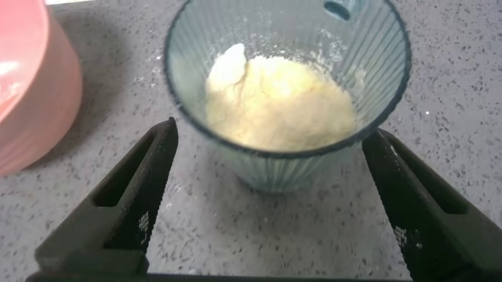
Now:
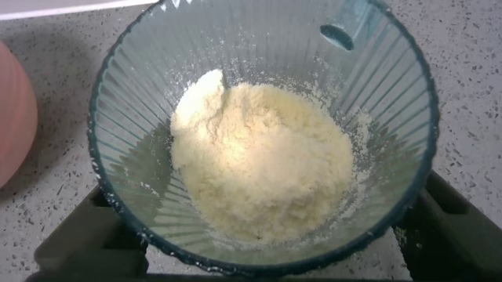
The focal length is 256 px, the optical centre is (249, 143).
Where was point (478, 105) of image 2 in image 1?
[466, 80]
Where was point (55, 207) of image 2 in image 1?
[98, 165]
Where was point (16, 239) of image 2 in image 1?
[66, 190]
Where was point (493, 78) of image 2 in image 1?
[480, 57]
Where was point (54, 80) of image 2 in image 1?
[90, 58]
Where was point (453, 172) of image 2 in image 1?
[441, 136]
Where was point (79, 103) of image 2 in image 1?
[113, 78]
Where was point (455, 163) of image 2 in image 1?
[443, 128]
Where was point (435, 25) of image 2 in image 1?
[431, 10]
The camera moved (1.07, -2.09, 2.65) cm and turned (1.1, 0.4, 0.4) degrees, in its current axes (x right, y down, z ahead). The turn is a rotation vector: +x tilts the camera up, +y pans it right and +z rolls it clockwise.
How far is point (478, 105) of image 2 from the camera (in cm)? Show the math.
In image 1: (466, 80)
Lens distortion: small
With the camera's turn undone = (466, 80) rotated by (-1.1, -0.4, -0.4) degrees = (462, 84)
Disparity in y = 84 − 105 = -21 px
Pixels from centre = 84 − 143 = -59 px
Depth = (focal length × move down − pixels from centre × move ahead) / disparity = (256 × (-2.09) − (-59) × 2.65) / (-21) = (-535.04 − (-156.35)) / (-21) = -378.69 / (-21) = 18.0 cm
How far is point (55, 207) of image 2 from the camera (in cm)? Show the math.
In image 1: (98, 165)
Lens distortion: small
With the camera's turn undone = (98, 165) rotated by (-1.1, -0.4, -0.4) degrees = (95, 171)
Disparity in x = 95 − 55 = 40 px
Pixels from centre = 95 − 249 = -154 px
Depth = (focal length × move right − pixels from centre × move ahead) / disparity = (256 × 1.07 − (-154) × 2.65) / 40 = (273.92 − (-408.1)) / 40 = 682.02 / 40 = 17.1 cm
